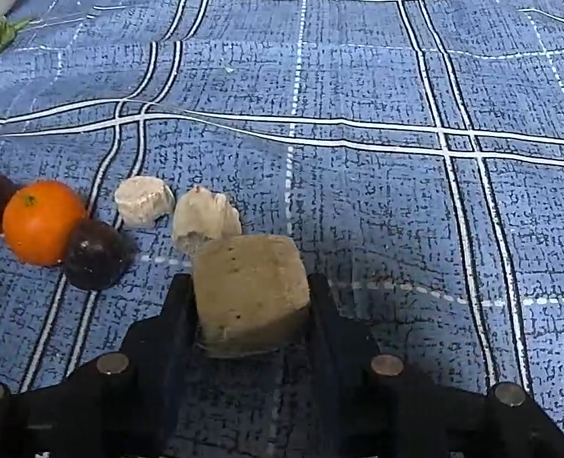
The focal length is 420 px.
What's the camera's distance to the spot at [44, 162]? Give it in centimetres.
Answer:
Maybe 18.2 centimetres.
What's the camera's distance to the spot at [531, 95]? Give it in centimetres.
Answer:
Maybe 19.1 centimetres.
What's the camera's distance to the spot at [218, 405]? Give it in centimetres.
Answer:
Maybe 12.0 centimetres.
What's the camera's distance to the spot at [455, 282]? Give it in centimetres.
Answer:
Maybe 13.8 centimetres.
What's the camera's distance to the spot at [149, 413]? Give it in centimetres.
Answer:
Maybe 6.8 centimetres.
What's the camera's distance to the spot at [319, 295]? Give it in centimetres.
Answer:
Maybe 10.9 centimetres.
